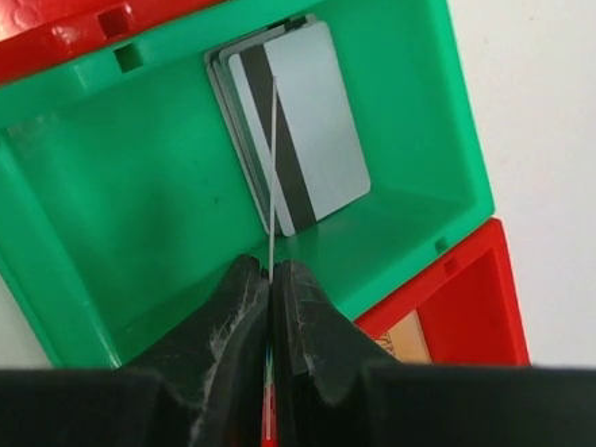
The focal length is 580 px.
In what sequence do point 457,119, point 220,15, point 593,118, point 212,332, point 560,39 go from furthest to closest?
point 593,118 > point 560,39 > point 457,119 > point 220,15 > point 212,332

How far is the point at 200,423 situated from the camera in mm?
46

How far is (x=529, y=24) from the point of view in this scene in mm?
361

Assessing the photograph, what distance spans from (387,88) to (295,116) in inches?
1.65

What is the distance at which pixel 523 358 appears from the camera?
28.0 cm

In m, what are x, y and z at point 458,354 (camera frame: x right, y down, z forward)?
(0.082, 0.067, 0.304)

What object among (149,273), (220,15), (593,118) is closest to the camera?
(220,15)

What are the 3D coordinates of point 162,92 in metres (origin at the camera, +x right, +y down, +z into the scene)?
(-0.057, -0.055, 0.239)

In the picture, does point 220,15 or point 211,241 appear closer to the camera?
point 220,15

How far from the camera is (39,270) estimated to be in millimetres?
189

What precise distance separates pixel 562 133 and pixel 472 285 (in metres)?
0.187

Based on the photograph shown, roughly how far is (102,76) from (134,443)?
13.8 centimetres

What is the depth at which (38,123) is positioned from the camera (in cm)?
21.5

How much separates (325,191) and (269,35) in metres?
0.076

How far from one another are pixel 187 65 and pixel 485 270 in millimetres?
156

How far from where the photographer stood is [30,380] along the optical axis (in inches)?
1.28

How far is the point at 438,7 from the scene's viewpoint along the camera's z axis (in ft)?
0.698

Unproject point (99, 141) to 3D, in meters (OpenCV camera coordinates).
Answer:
(-0.079, -0.033, 0.229)

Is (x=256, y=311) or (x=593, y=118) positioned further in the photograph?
(x=593, y=118)

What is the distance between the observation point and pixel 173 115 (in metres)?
0.243

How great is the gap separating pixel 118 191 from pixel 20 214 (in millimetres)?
60

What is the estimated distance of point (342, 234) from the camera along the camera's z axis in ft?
0.855

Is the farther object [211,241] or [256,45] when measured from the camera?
[211,241]
